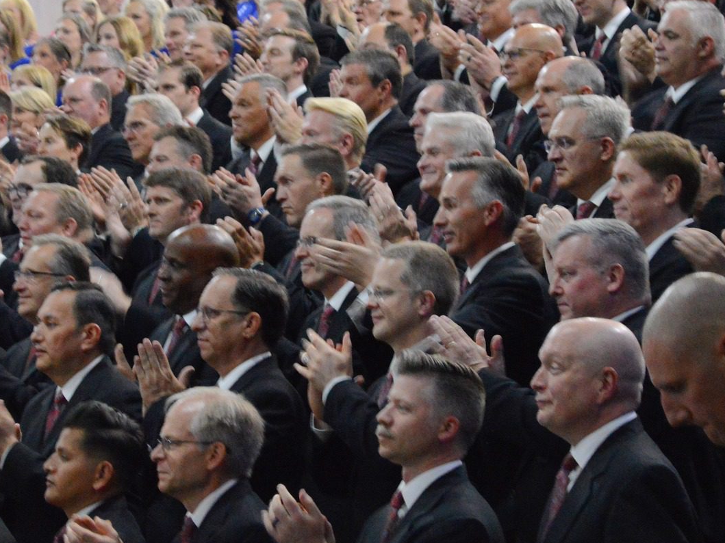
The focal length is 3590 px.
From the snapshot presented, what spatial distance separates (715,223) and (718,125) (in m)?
1.65

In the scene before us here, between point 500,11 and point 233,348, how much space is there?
4.56 metres

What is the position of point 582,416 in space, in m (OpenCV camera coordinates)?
(0.41, 0.27, 6.79)

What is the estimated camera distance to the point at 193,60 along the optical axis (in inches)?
590

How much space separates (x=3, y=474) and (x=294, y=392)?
3.05 ft

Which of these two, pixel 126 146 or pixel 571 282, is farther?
pixel 126 146

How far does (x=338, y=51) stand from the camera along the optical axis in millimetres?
16331

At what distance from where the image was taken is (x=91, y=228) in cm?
1161

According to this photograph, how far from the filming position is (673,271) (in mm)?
8263

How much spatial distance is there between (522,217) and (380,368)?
1.79 ft

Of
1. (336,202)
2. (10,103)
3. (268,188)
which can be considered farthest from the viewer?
(10,103)

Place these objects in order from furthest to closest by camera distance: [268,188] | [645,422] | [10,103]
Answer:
[10,103], [268,188], [645,422]

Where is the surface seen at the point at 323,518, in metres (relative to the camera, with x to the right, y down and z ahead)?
(-0.08, 0.52, 7.55)

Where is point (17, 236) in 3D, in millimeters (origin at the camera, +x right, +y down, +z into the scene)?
(-1256, -128, 13045)

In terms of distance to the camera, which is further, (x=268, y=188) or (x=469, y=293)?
(x=268, y=188)

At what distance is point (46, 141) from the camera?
1347 centimetres

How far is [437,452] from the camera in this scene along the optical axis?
24.2 ft

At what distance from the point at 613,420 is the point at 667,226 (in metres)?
1.71

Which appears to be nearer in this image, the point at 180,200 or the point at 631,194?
the point at 631,194

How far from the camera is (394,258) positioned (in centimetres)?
849

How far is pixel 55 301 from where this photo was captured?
383 inches

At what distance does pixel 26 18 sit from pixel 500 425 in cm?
1206

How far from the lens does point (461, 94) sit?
1133 cm
